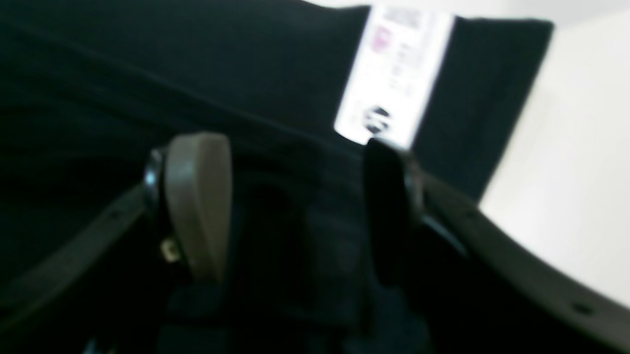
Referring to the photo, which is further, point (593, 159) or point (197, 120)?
point (593, 159)

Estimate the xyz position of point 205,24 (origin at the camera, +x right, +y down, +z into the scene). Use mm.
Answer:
(-47, -65, 148)

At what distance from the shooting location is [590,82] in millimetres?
189

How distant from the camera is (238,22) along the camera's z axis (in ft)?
0.492

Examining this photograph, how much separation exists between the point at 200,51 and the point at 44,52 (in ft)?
0.181

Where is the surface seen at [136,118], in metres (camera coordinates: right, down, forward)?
(-0.066, -0.022, 0.126)

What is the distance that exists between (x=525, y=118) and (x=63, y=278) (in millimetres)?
195

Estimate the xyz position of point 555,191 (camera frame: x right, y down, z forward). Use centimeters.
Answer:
(11.7, 0.7, 17.7)

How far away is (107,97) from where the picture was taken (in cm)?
12.5

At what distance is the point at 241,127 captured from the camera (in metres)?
0.131

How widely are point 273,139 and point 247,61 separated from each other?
4.2cm

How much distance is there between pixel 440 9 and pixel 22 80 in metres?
0.180

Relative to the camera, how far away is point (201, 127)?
0.129 metres

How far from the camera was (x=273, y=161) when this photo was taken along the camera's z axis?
5.14 inches

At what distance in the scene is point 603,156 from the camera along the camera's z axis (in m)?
0.186

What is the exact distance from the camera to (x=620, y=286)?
0.179 metres

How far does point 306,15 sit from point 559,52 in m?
0.132

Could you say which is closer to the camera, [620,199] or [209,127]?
[209,127]

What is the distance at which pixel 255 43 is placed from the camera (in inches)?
5.94

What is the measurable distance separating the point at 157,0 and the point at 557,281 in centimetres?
16.3
